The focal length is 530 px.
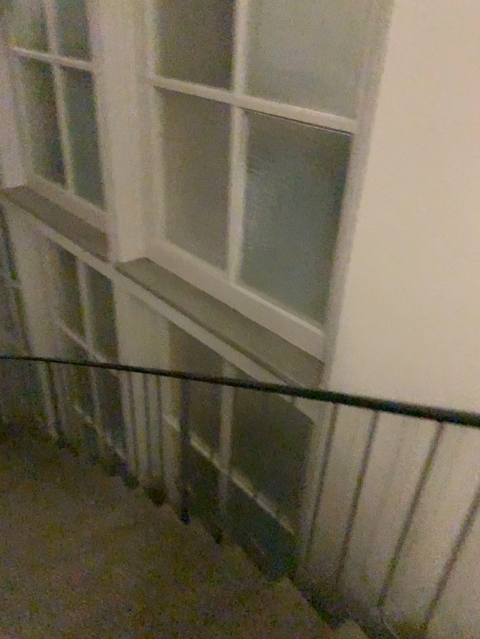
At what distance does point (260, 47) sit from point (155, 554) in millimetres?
2232

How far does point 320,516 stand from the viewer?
226 centimetres

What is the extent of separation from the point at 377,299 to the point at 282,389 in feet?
2.02

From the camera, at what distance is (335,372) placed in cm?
199

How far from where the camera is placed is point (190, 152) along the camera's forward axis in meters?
2.54

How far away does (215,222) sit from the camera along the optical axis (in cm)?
264

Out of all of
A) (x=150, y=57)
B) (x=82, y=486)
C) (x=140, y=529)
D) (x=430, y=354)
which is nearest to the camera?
(x=430, y=354)

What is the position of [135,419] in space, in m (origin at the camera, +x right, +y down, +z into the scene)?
(-0.74, 0.76, 3.76)

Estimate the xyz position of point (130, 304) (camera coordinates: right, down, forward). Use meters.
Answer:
(-0.71, -0.05, 3.46)

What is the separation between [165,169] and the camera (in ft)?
9.00

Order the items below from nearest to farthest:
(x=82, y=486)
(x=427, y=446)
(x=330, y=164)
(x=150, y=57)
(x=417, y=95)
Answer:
(x=417, y=95) < (x=427, y=446) < (x=330, y=164) < (x=150, y=57) < (x=82, y=486)

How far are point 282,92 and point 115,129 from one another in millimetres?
1065

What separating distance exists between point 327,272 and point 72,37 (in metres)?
2.14

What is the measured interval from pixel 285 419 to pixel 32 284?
10.1 ft

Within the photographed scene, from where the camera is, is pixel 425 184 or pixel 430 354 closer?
pixel 425 184

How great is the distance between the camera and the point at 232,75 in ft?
7.01

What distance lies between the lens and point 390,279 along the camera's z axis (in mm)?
1615

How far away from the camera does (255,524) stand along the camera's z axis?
2.26m

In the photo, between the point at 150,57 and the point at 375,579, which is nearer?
the point at 375,579

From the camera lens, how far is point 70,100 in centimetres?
329

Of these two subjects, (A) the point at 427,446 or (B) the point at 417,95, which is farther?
(A) the point at 427,446

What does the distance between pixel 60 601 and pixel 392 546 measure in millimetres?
1415

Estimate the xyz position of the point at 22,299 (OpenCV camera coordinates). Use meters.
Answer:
(-1.89, -0.11, 4.63)
